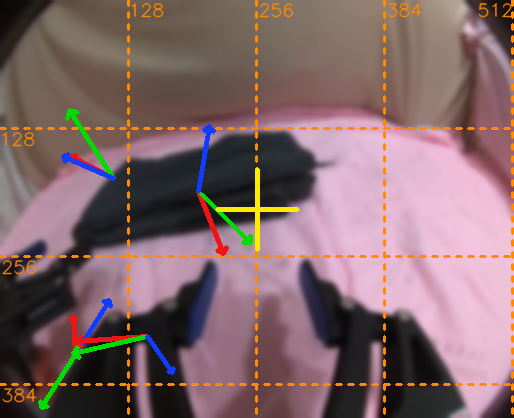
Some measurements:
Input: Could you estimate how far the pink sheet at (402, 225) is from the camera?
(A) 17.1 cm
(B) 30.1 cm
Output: A
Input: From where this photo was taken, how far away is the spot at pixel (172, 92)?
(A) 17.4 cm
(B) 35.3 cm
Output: B
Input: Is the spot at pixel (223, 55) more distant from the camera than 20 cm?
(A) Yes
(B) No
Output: A
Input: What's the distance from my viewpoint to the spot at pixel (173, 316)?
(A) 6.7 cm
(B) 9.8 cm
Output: A
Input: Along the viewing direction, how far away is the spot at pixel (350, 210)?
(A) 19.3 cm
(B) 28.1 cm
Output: A
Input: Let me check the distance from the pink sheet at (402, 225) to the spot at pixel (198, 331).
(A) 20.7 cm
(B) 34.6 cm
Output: A
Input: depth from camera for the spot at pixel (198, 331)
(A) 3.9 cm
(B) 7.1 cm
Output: B
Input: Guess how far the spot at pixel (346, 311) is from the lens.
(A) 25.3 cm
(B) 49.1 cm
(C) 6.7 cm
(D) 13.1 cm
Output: C
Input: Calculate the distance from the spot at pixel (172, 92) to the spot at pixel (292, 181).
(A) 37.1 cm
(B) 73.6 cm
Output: A
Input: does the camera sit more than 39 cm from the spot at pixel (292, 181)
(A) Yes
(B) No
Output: B
